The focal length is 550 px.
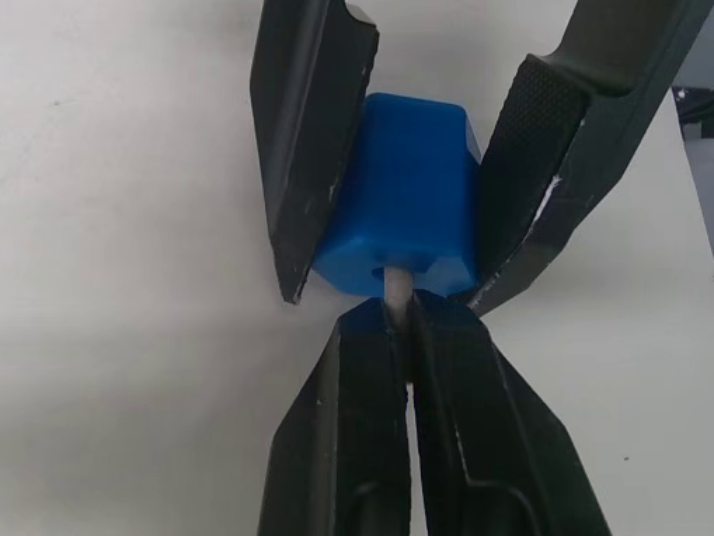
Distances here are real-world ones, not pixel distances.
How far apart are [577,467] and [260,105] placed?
6.1 centimetres

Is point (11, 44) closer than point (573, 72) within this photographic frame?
No

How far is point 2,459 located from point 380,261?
69mm

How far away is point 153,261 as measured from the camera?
102 mm

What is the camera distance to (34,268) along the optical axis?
99mm

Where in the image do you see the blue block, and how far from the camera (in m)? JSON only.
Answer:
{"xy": [404, 194], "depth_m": 0.087}

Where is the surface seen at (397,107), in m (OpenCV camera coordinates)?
(0.007, -0.027, 0.092)

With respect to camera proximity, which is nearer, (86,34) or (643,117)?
(643,117)

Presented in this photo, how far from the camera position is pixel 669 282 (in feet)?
0.399

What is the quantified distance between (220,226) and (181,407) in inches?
1.37

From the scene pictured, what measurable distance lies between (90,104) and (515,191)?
8.8 centimetres

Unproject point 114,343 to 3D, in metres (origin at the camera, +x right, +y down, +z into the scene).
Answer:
(-0.043, 0.013, 0.096)

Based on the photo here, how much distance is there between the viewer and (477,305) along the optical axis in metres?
0.097

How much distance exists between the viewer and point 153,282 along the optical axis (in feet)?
0.332

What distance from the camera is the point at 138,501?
88 millimetres

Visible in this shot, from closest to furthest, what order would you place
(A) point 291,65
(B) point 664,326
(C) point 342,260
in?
(A) point 291,65, (C) point 342,260, (B) point 664,326

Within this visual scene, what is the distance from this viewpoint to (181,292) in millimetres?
101

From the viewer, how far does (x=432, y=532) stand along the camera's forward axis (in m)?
0.068
